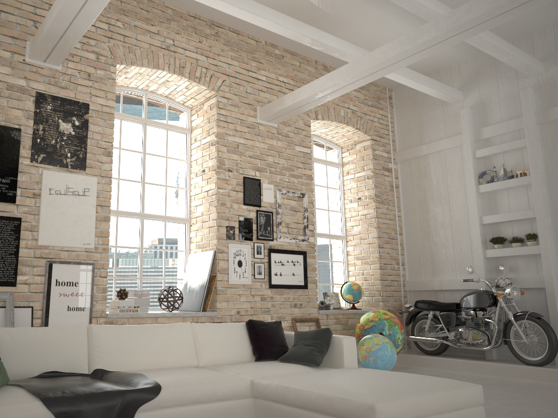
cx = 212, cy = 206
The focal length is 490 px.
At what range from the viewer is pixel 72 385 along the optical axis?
9.82ft

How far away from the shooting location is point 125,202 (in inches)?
247

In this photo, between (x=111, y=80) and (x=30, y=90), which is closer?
(x=30, y=90)

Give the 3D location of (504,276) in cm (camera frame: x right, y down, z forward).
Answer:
(417, 100, 693)

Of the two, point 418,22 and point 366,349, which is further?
point 418,22

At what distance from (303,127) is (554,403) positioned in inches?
178

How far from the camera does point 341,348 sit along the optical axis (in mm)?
4132

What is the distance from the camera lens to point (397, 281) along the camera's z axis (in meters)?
8.06

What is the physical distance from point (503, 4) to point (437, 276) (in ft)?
15.4

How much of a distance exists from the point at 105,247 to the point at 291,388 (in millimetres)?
2776

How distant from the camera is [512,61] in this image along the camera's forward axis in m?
6.42

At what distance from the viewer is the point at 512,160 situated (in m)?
7.01

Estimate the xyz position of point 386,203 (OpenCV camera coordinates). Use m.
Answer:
(2.94, -0.05, 8.22)

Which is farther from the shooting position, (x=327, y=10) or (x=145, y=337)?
(x=327, y=10)

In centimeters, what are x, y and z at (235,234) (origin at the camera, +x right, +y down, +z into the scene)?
(30, 36, 629)

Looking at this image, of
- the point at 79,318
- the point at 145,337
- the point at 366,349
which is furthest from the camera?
the point at 366,349

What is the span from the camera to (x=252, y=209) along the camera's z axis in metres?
6.55

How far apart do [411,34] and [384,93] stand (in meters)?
3.96

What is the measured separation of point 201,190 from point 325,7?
9.58ft

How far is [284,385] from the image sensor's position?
3290 millimetres

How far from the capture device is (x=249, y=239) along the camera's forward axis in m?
6.42

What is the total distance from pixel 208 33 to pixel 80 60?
196 centimetres

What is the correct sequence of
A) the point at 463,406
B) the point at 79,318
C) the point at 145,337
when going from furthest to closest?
1. the point at 79,318
2. the point at 145,337
3. the point at 463,406
